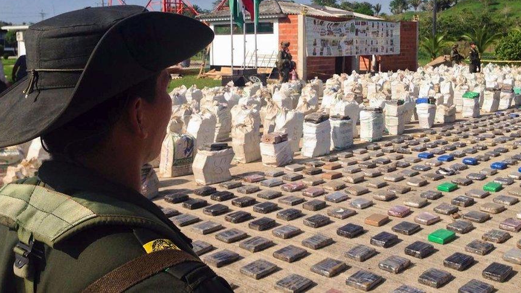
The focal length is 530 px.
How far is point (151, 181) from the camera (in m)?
5.391
